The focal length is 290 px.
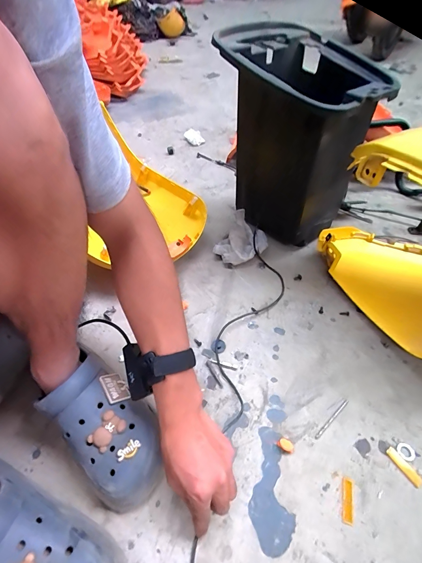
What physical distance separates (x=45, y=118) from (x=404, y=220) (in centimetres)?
79.0

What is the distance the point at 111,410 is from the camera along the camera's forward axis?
1.249 ft

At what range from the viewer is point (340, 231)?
0.62 m

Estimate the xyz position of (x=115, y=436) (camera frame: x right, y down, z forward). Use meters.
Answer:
(-0.121, 0.196, 0.367)

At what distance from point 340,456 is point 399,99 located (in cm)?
136.3

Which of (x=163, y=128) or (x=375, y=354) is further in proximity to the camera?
(x=163, y=128)

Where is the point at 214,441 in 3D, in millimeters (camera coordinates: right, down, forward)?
(4, 187, 341)

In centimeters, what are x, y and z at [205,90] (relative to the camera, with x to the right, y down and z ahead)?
(-2.6, -86.1, 131.2)

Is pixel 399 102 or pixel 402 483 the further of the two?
pixel 399 102

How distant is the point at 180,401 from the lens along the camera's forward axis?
0.33 meters

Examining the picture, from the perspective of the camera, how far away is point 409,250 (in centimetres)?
63.4

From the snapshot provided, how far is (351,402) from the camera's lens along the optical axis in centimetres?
44.7

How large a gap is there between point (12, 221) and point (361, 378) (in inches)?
20.03

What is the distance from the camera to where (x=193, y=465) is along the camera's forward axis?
1.027ft

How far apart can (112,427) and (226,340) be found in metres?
0.23

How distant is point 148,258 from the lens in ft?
1.04

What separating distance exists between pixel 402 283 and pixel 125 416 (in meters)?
0.57

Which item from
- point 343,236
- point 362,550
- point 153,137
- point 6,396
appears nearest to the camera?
point 362,550

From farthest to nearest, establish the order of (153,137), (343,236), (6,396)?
(153,137), (343,236), (6,396)

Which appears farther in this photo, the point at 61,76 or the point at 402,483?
the point at 402,483

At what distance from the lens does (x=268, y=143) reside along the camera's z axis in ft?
1.80

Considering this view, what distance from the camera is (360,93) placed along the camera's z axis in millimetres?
435

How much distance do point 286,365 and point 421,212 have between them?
58.2 cm
